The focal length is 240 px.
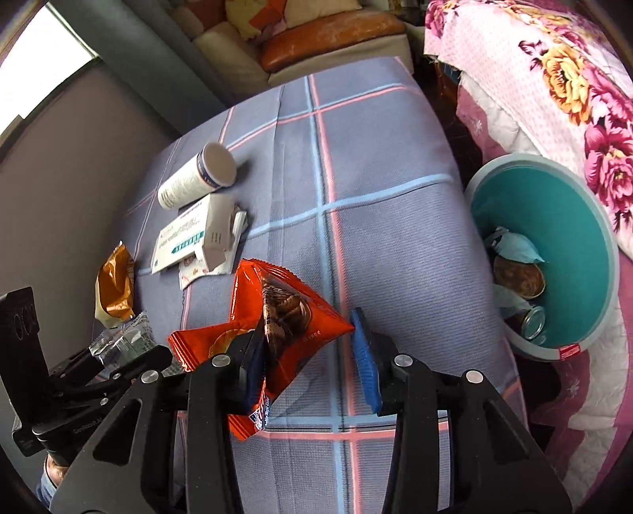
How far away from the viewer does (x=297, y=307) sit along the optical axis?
110mm

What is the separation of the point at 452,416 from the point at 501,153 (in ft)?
1.808

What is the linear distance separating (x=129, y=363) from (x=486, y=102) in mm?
677

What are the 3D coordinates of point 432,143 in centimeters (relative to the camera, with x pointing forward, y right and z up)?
(18.7, 11.0, 10.2)

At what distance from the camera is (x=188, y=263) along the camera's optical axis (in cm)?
23.8

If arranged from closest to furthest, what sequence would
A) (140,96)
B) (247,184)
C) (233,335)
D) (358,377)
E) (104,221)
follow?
(233,335), (358,377), (247,184), (104,221), (140,96)

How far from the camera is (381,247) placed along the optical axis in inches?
6.68

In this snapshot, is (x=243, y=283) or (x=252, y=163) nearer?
(x=243, y=283)

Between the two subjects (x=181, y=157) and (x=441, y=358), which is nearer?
(x=441, y=358)

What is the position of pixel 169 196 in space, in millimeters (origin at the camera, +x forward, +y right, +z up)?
(267, -183, 75)

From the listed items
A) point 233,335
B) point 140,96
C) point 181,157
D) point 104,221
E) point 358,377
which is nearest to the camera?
point 233,335

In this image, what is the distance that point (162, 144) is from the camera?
705mm

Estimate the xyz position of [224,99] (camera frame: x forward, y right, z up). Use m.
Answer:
(0.803, -0.360, 0.640)

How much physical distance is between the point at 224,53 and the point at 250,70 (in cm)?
13.9

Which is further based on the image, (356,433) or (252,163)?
(252,163)

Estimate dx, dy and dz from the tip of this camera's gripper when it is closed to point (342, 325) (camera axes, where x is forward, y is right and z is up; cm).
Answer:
(-1.8, 1.3, 0.3)

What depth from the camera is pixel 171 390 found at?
0.209 feet

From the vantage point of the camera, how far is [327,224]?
0.631 feet

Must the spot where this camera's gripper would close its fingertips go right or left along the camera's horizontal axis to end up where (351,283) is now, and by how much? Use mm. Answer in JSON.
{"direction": "right", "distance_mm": 26}

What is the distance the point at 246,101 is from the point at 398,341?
44.9 centimetres

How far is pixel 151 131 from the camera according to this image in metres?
0.646

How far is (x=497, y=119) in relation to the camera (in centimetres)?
32.8

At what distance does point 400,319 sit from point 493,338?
0.066m

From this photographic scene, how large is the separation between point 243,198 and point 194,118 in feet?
2.490

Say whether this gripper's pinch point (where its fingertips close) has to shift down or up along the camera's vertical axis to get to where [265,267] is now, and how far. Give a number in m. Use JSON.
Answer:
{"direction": "up", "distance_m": 0.030}

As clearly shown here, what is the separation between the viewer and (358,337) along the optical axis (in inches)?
3.99

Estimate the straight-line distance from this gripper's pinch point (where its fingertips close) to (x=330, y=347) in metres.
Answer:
0.038
